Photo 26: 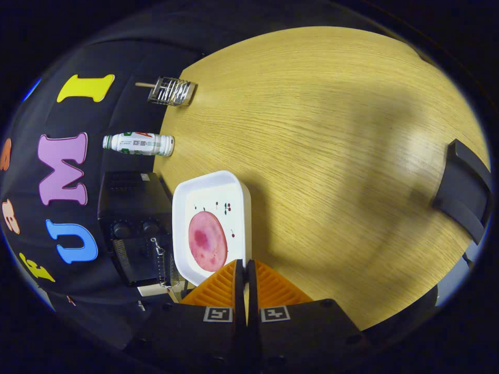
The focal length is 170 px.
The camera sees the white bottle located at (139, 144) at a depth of 34.8 centimeters.
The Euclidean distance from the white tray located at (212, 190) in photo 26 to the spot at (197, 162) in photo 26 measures 13.3 centimeters.
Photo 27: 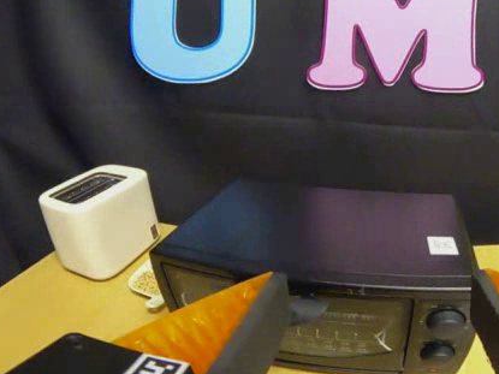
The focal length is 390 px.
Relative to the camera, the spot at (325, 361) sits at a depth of 40.2 centimeters.
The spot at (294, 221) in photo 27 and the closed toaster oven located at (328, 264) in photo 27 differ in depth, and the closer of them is the closed toaster oven located at (328, 264) in photo 27.
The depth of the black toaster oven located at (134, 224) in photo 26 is 27.6 centimeters.
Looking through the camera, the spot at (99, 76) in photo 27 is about 82.2 centimeters away.
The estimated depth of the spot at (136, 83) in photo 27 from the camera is 81.0 centimeters.
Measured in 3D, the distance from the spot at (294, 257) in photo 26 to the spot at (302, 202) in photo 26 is 7.6 centimeters.
